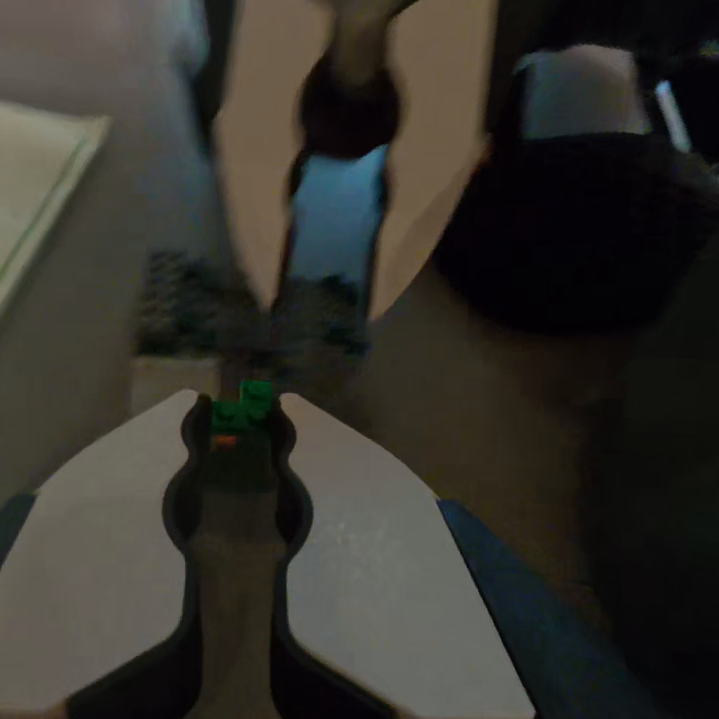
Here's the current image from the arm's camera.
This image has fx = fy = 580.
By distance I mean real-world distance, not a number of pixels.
Pixel (108, 54) lies at a distance from pixel (468, 137) of about 0.301 meters.
From where the picture was taken, pixel (496, 421) is about 0.257 meters away.
A straight line from pixel (699, 364) to pixel (232, 165) would be 0.173 meters long.
Between pixel (468, 137) and pixel (74, 176), the one that comes first in depth is pixel (468, 137).
The distance between the lens and pixel (699, 364) is 0.231 meters.
